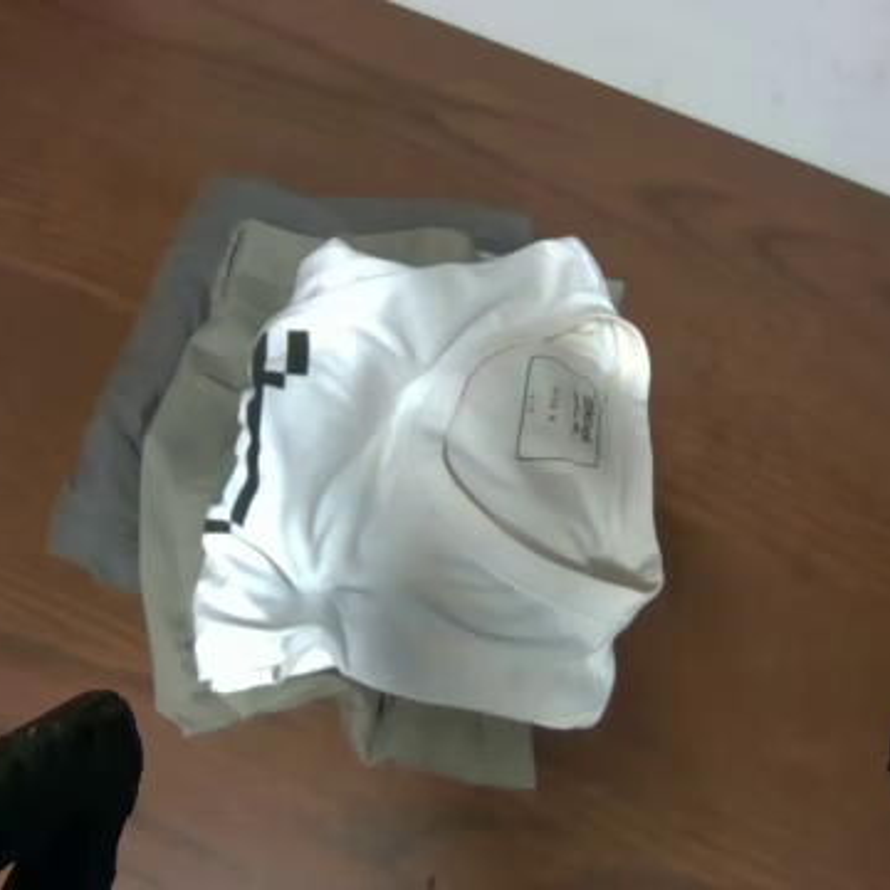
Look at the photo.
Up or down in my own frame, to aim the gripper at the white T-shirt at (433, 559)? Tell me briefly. It's down.
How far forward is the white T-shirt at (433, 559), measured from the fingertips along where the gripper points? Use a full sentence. Along the tool axis, the white T-shirt at (433, 559) sits beyond the tool tip by 9.0 inches.
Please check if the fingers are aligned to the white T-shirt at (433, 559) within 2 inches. no
